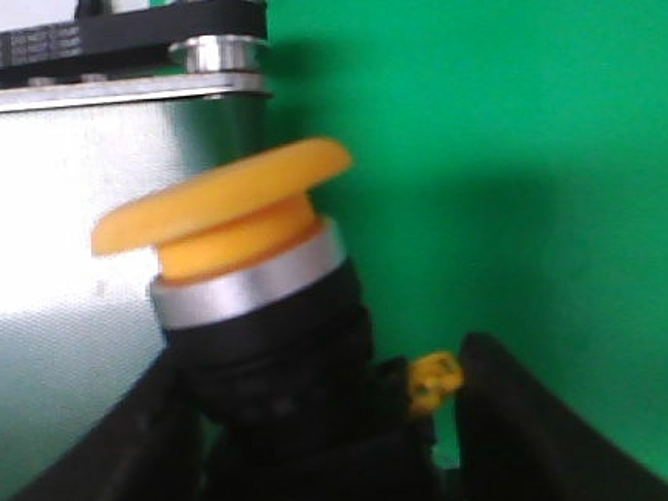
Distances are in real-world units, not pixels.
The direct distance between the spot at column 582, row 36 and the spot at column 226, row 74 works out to 139 mm.
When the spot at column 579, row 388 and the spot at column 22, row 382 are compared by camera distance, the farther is the spot at column 579, row 388.
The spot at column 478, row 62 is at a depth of 264 mm.
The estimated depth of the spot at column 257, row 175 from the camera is 96 mm.
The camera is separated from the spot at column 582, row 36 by 265 mm.
